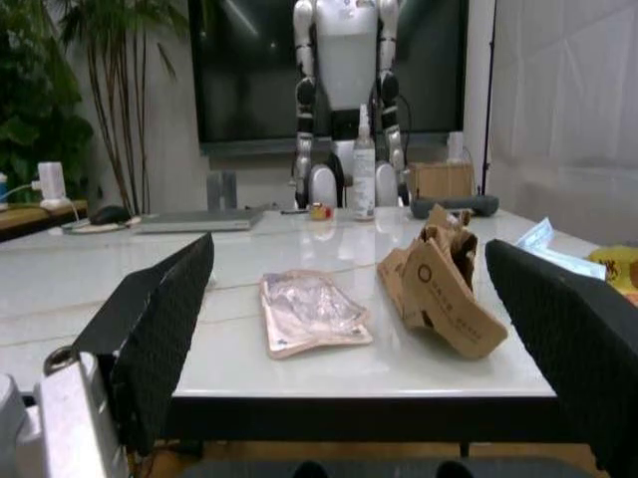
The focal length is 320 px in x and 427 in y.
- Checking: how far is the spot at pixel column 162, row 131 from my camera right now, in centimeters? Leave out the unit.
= 262.4
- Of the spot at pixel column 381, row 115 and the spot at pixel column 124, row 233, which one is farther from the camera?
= spot at pixel column 381, row 115
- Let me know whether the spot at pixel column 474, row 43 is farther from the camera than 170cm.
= Yes.
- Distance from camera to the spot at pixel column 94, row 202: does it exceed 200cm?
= Yes.
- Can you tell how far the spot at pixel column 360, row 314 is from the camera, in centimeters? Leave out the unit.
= 38.7
